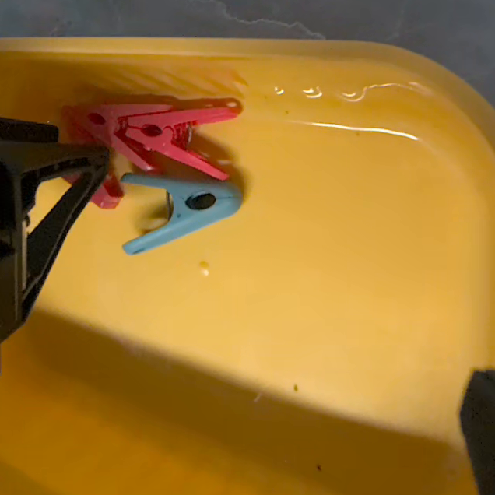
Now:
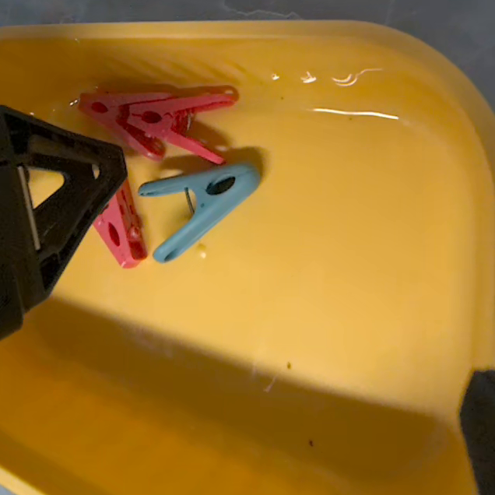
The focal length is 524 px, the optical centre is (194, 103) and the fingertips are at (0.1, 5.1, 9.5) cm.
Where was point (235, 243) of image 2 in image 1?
[235, 258]
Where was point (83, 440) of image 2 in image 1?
[78, 463]
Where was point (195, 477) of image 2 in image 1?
out of view
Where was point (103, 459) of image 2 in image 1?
[99, 484]
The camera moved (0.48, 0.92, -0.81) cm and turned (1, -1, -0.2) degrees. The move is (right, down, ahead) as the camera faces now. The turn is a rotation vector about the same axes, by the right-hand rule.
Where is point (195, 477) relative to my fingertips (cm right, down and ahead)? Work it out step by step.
Match in image 1: out of view, so can't triangulate
Depth ≈ 19.3 cm
Right of the camera ≈ 0.0 cm
Down from the camera ≈ 12.9 cm
Offset = (right, down, depth) - fingertips = (0.0, 12.9, 19.3) - (0.1, 5.1, 9.5) = (-0.1, 7.8, 9.8) cm
Between the fingers? no
